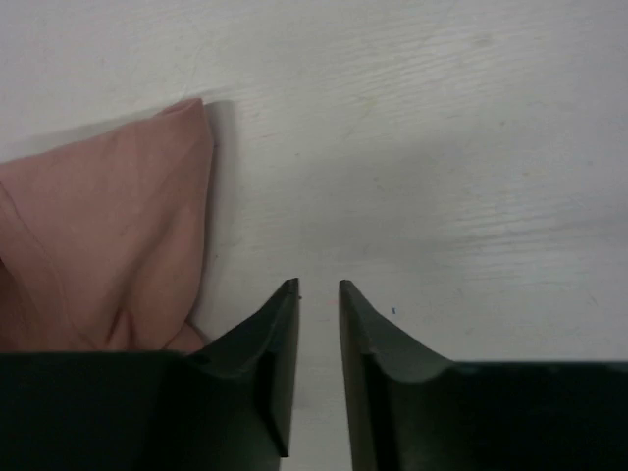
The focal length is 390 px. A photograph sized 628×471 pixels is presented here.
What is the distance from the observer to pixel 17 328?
0.857 ft

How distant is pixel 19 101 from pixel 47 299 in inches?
4.98

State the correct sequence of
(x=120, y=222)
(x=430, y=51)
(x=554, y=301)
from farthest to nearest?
(x=120, y=222), (x=554, y=301), (x=430, y=51)

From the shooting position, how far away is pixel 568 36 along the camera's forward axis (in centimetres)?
16.6

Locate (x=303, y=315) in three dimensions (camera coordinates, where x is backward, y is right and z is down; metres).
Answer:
(-0.236, -0.011, 0.045)

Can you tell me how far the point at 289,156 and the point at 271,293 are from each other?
84mm

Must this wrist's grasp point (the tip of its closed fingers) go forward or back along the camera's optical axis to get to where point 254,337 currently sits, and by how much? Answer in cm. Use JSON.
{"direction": "back", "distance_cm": 6.1}

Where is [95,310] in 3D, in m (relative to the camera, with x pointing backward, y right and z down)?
(-0.243, -0.144, 0.044)

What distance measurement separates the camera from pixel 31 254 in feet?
0.80

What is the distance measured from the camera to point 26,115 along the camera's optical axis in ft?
0.79

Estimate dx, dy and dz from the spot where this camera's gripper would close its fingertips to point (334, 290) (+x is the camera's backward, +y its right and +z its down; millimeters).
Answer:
(-77, 9, 11)

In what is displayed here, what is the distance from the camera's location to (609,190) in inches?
7.07

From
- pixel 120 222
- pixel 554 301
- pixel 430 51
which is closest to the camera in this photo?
pixel 430 51

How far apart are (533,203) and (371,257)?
0.09 meters

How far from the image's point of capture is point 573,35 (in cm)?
16.5

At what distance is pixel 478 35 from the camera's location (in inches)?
6.82

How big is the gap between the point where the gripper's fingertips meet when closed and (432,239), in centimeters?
8.4

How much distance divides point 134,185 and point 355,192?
0.397 feet

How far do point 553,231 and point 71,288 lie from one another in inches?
11.12

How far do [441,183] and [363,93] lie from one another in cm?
6.0

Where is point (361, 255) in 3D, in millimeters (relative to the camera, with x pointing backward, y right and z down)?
(-216, 22, 8)

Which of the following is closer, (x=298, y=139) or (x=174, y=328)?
(x=298, y=139)

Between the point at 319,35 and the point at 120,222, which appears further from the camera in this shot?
the point at 120,222

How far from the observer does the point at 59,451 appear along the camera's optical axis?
29 mm

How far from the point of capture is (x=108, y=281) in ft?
0.77

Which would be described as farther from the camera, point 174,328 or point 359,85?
point 174,328

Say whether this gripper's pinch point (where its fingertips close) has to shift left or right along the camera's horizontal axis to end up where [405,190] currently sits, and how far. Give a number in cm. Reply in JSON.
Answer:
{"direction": "right", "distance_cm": 4.5}
